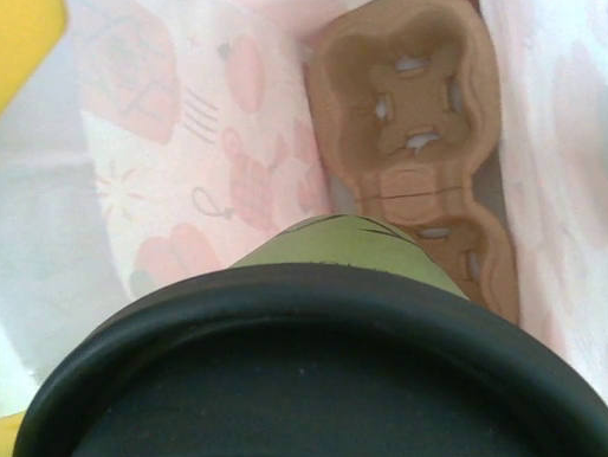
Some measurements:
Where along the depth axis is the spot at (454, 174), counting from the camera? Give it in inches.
12.0 inches

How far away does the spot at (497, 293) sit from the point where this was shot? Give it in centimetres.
30.2 centimetres

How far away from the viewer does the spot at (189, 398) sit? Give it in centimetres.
5.5 centimetres

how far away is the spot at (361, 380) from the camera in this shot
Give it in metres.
0.055 metres

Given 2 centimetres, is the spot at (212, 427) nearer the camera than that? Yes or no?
no

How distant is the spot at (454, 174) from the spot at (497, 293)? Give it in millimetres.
82 millimetres

